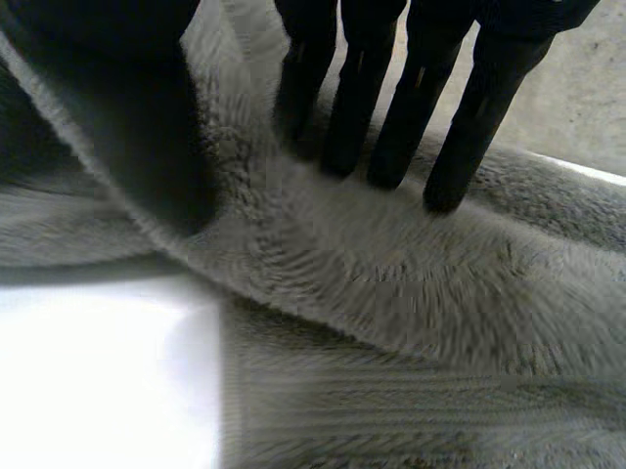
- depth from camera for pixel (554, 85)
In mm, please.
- 548 millimeters
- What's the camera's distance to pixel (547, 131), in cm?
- 56.8 centimeters
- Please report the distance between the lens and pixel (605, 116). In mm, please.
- 521 millimeters
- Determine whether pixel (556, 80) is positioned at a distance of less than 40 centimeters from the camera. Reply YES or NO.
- NO
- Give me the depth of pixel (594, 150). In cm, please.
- 53.9 centimeters
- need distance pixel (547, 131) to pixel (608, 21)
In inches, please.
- 5.8 inches
